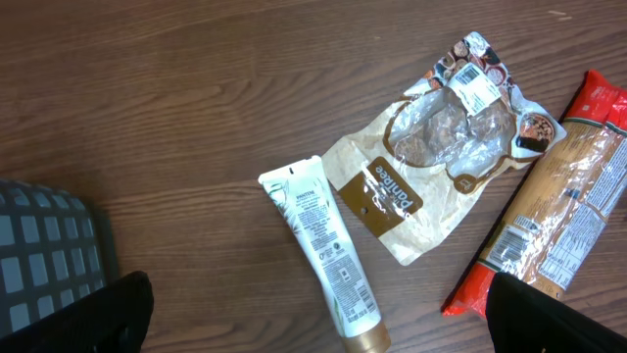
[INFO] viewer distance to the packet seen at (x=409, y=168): 335 mm.
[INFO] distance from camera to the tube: 346 mm.
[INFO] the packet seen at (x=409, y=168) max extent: 218 mm.
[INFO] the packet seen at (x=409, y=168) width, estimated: 135 mm.
